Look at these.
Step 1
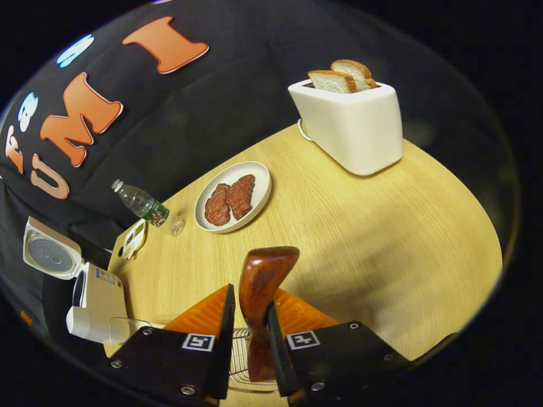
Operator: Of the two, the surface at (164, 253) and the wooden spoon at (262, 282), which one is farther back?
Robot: the surface at (164, 253)
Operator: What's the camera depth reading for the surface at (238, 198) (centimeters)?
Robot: about 37.4 cm
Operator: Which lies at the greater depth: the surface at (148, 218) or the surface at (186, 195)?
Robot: the surface at (186, 195)
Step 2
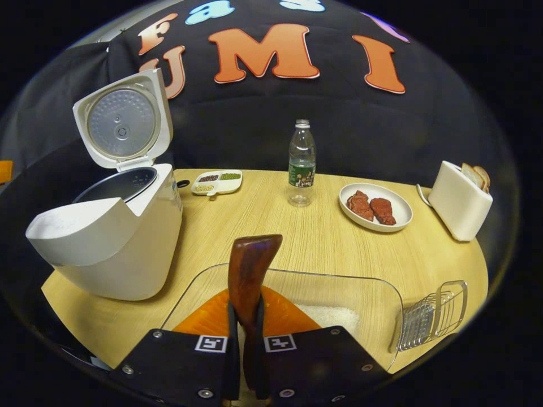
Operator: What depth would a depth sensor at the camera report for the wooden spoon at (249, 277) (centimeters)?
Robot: about 9.2 cm
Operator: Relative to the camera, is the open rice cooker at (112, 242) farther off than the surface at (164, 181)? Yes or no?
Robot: no
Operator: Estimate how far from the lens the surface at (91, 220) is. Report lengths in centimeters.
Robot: about 9.8 cm
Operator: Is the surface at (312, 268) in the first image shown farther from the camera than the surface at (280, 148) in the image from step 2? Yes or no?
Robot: no
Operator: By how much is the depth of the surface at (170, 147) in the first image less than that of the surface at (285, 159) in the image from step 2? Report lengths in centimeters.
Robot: 16.3 cm
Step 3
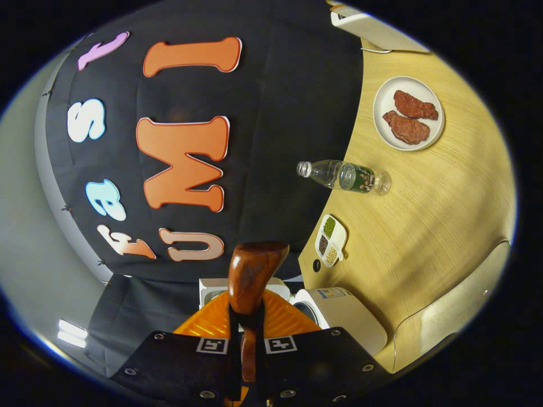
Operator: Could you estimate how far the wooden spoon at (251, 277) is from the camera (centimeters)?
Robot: about 9.0 cm
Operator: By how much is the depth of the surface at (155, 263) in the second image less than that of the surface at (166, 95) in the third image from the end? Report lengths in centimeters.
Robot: 14.9 cm
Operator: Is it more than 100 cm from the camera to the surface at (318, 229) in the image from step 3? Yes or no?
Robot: no
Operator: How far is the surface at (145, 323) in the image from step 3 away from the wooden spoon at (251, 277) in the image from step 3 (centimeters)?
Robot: about 117.2 cm
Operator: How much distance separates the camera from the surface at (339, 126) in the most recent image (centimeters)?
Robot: about 48.8 cm
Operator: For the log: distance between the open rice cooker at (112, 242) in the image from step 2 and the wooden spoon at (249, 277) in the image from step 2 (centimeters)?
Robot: about 14.1 cm
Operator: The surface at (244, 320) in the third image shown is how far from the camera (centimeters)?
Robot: about 9.4 cm
